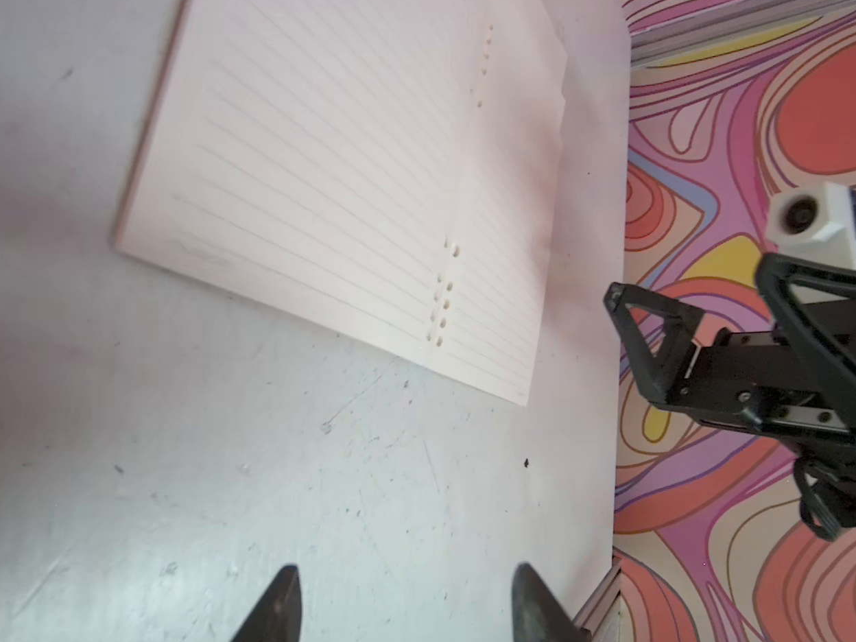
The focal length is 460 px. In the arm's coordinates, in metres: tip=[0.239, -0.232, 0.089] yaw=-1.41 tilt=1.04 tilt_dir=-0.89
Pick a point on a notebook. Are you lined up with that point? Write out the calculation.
Notebook: at (347, 166)
Spot straight below the gripper: (193, 507)
Error right in the image ≈ 0.064 m
Error up in the image ≈ 0.110 m
Image right, in the arm's axes = (cos(yaw), sin(yaw)) = (cos(-1.41), sin(-1.41)) = (0.160, -0.987)
Image up, in the arm's axes = (-sin(yaw), cos(yaw)) = (0.987, 0.160)
Move = error right × image right + error up × image up = 0.064 × (0.160, -0.987) + 0.110 × (0.987, 0.160) = (0.119, -0.046) m
Goal = tip + move = (0.239, -0.232) + (0.119, -0.046) = (0.358, -0.278) m
Distance to move = √(0.119² + (-0.046)²) = 0.128 m
Lined up (within 0.02 m)? 0.128 ≥ 0.02, so no
